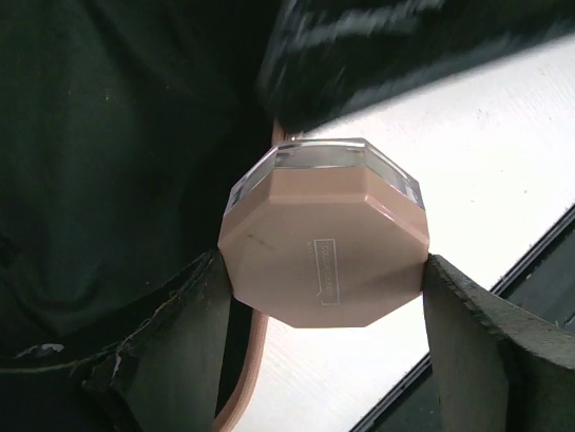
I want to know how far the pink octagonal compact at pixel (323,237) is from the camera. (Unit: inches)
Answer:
Roughly 5.1 inches.
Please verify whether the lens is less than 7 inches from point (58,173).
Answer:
No.
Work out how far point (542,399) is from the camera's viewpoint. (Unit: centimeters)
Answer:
Roughly 6.1 centimeters.
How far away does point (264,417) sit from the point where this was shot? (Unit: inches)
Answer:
Roughly 14.9 inches.
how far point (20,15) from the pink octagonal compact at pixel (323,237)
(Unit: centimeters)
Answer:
Roughly 28.2 centimeters.
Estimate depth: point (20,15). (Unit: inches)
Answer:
Roughly 12.0 inches.
